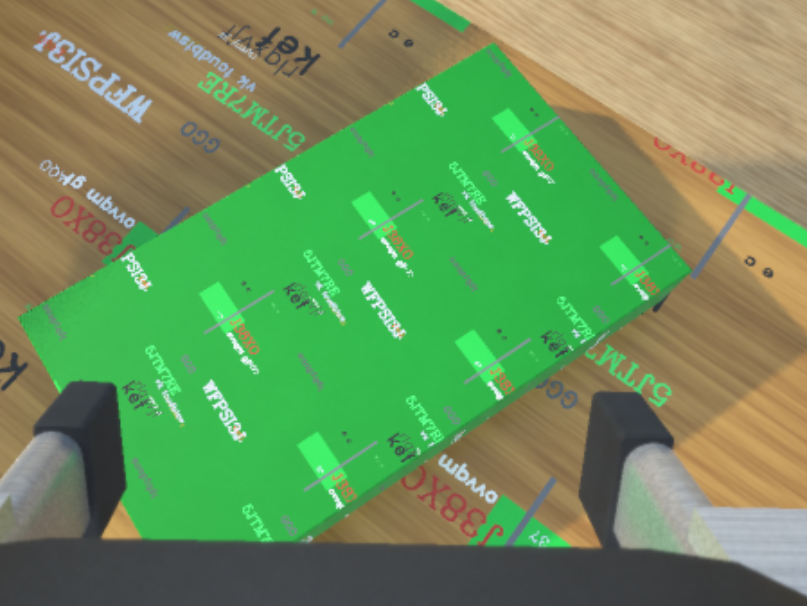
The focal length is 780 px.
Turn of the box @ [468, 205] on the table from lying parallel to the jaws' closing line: 35 degrees
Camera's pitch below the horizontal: 69 degrees
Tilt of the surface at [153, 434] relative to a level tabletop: 0 degrees
